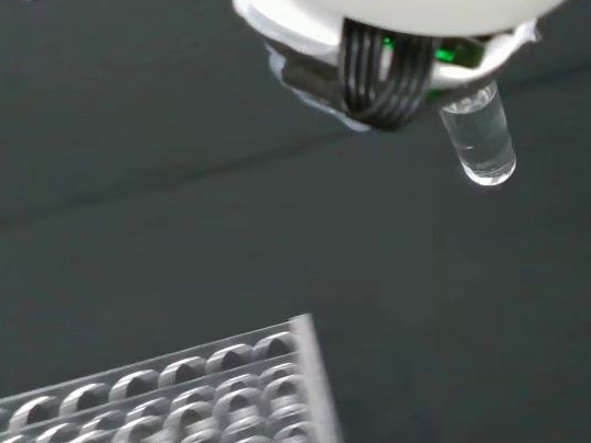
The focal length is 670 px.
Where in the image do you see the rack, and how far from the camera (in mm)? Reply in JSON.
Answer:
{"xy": [156, 416], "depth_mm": 393}

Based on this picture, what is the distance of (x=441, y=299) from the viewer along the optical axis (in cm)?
44.1

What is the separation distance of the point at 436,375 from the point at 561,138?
23.3cm

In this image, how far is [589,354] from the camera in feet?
1.35

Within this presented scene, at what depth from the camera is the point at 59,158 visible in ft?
1.76

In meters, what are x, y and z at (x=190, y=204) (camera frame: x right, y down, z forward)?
(-0.079, -0.013, 0.502)

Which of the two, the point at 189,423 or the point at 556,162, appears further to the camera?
the point at 556,162

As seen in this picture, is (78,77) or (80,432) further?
(78,77)

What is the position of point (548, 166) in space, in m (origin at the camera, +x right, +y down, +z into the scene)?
(0.193, -0.042, 0.508)

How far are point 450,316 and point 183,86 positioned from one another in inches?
12.12

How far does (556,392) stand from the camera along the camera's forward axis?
1.310 ft

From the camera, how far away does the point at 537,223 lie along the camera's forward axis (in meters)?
0.48

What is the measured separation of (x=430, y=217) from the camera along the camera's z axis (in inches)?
19.04

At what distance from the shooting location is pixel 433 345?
1.383ft

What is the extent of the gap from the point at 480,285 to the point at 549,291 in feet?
0.15

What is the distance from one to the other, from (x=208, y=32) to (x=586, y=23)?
1.141ft

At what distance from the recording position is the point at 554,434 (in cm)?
38.4

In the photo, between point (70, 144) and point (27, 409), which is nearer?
point (27, 409)
